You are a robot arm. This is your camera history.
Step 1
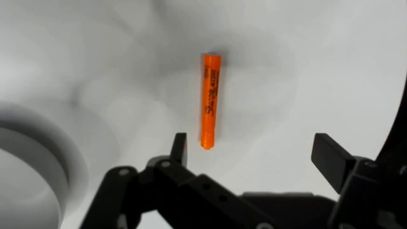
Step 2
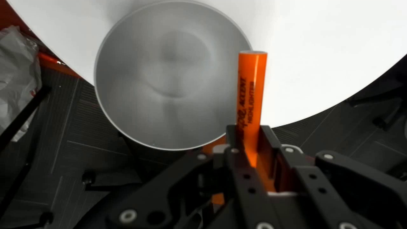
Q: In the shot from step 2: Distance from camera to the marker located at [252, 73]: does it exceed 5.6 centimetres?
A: yes
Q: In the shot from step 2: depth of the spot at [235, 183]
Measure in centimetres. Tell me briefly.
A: 9 centimetres.
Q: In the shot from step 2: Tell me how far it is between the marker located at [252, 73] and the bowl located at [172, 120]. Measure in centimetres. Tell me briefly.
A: About 20 centimetres apart.
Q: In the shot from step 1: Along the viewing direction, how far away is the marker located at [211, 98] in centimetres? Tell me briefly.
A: 26 centimetres from the camera.
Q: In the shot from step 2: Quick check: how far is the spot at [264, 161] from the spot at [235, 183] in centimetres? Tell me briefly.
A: About 7 centimetres.
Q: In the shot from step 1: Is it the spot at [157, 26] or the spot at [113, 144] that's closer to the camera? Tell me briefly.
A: The spot at [157, 26] is closer.
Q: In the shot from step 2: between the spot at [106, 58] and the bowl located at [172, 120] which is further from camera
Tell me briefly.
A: That would be the bowl located at [172, 120].
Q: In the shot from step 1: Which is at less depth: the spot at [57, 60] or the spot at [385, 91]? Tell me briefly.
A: It's the spot at [57, 60].
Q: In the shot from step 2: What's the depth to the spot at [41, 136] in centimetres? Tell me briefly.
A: 114 centimetres or so.
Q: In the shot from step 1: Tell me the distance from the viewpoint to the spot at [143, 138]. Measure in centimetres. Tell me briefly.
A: Approximately 29 centimetres.
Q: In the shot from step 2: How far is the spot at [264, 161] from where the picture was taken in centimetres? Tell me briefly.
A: That's 15 centimetres.
